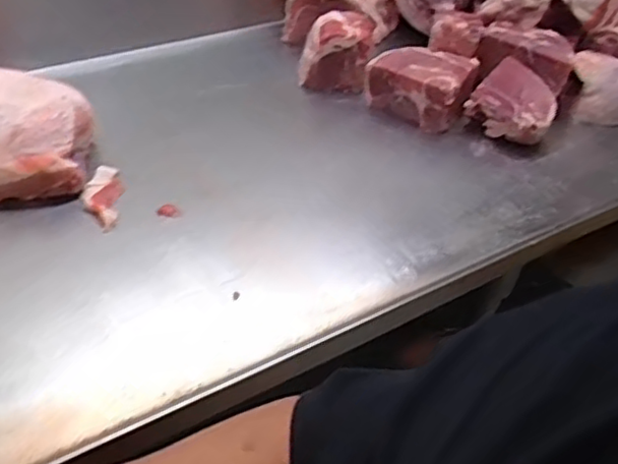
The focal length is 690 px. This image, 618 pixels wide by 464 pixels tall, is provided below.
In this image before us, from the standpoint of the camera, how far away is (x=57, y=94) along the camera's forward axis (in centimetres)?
88.4

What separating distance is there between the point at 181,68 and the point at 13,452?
67.9cm

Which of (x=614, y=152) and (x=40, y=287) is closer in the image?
(x=40, y=287)

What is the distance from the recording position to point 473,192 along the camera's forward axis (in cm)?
97.6

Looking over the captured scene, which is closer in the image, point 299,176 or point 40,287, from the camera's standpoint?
point 40,287

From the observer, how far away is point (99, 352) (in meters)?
0.727

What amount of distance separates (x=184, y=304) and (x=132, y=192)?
0.200m

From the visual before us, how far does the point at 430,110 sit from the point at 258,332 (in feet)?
1.594

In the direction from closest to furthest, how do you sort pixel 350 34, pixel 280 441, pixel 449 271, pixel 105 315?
1. pixel 280 441
2. pixel 105 315
3. pixel 449 271
4. pixel 350 34

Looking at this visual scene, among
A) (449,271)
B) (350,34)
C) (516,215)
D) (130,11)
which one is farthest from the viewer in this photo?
(130,11)

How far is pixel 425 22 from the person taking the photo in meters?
1.239

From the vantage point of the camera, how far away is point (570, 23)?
4.008 feet

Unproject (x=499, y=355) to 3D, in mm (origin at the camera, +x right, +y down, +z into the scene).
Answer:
(79, 51, 283)

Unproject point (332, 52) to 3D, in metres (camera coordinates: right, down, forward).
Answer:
(0.038, -0.280, 1.079)

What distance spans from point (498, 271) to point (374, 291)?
181 mm

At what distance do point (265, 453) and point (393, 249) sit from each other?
1.885ft

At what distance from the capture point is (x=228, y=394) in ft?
2.296

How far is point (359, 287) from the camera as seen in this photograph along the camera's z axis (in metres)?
0.813

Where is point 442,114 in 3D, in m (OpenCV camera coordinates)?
(0.206, -0.181, 1.057)

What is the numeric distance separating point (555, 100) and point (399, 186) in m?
0.335

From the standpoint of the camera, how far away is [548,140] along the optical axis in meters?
1.095

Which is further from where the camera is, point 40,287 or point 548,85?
point 548,85

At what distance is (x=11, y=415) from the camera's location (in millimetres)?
662
